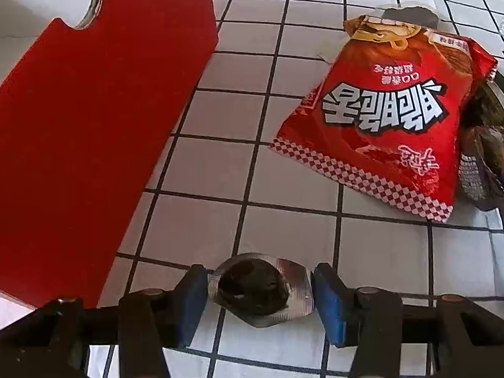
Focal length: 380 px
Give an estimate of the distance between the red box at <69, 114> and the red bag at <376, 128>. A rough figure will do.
0.14 metres
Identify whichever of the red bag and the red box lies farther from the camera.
The red bag
